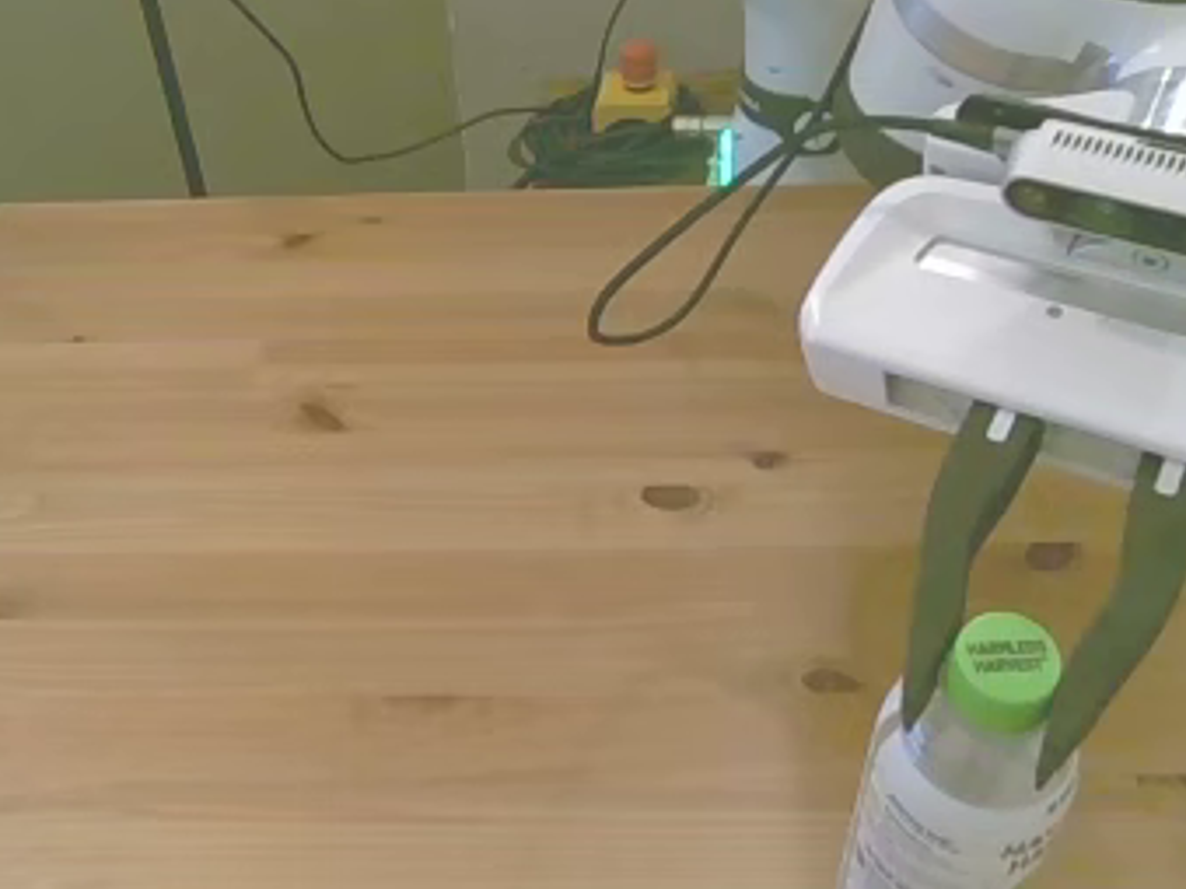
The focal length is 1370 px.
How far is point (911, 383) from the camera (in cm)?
45.5
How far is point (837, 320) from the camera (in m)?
0.450
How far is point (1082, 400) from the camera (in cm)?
41.0
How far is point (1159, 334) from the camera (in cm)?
41.8
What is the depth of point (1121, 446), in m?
0.422
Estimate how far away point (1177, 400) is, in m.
0.402
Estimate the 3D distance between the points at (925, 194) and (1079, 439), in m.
0.095
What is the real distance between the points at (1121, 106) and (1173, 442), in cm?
11.7
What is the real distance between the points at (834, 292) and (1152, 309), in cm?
9.9
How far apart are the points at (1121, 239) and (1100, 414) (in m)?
0.058
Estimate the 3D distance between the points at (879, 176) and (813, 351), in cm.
13.9
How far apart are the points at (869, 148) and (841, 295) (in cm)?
13.0
